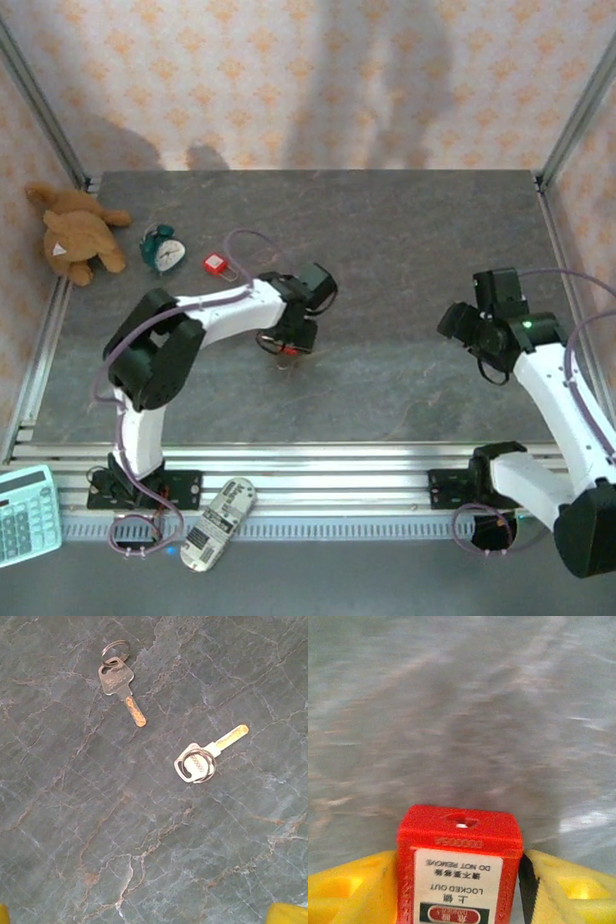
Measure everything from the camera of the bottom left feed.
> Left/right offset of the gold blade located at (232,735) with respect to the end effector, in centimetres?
right 6.3
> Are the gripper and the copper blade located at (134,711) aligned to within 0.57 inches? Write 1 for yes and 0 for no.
0
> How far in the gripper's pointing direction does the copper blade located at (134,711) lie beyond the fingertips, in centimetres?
15.2
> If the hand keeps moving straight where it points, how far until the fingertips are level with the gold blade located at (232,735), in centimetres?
13.1
